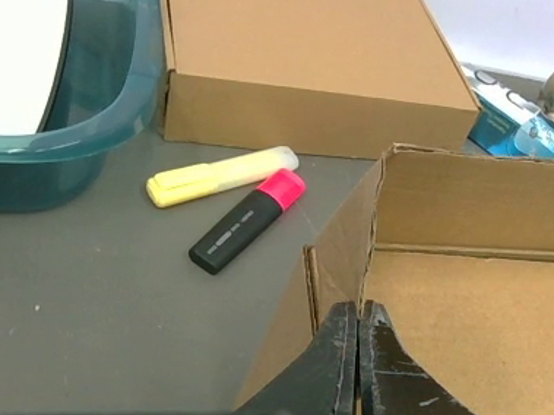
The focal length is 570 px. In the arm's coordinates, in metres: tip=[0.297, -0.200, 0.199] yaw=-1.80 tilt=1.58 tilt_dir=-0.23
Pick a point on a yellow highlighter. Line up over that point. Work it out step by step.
Yellow highlighter: pixel (174, 186)
Going straight down, the gripper lands at: (358, 318)
Gap right in the picture ≈ -0.073 m
Gap up in the picture ≈ 0.200 m
Picture right, in the arm's axes = (cos(yaw), sin(yaw)) = (cos(-1.80), sin(-1.80)) = (-0.227, -0.974)
Picture up, in the arm's axes = (-sin(yaw), cos(yaw)) = (0.974, -0.227)
Move = gap right × picture right + gap up × picture up = -0.073 × (-0.227, -0.974) + 0.200 × (0.974, -0.227) = (0.211, 0.026) m
Goal = tip + move = (0.297, -0.200) + (0.211, 0.026) = (0.508, -0.174) m
Distance to move = √(0.211² + 0.026²) = 0.213 m
Lined up already (within 0.02 m)? 0.213 ≥ 0.02, so no
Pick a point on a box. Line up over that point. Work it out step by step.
Box: pixel (307, 62)
Going straight down, the gripper lands at: (358, 318)
Gap right in the picture ≈ 0.000 m
Gap up in the picture ≈ 0.319 m
Picture right, in the arm's axes = (cos(yaw), sin(yaw)) = (cos(-1.80), sin(-1.80)) = (-0.227, -0.974)
Picture up, in the arm's axes = (-sin(yaw), cos(yaw)) = (0.974, -0.227)
Move = gap right × picture right + gap up × picture up = 0.000 × (-0.227, -0.974) + 0.319 × (0.974, -0.227) = (0.311, -0.072) m
Goal = tip + move = (0.297, -0.200) + (0.311, -0.072) = (0.608, -0.272) m
Distance to move = √(0.311² + (-0.072)²) = 0.319 m
Lined up already (within 0.02 m)? 0.319 ≥ 0.02, so no
